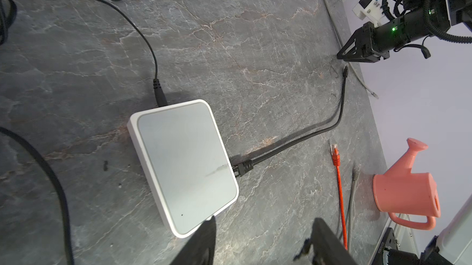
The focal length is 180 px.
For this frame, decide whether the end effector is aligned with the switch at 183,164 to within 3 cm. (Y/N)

N.

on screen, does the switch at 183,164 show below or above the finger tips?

Above.

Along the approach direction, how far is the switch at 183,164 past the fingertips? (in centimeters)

7.0 cm.

